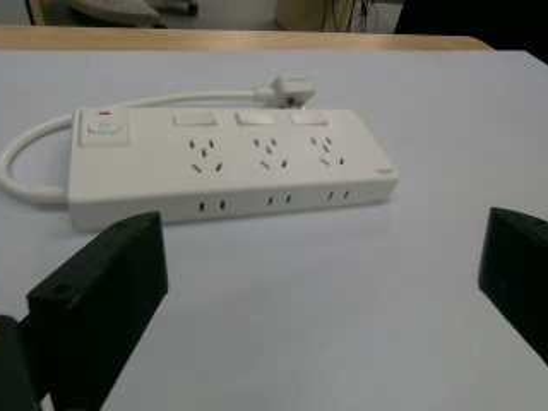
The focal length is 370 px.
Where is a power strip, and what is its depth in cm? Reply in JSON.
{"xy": [189, 163], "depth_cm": 23.1}
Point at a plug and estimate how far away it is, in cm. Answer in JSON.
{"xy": [290, 91], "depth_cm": 30.6}
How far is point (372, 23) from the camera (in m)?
1.871
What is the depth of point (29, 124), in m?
0.260
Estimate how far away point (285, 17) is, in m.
2.061
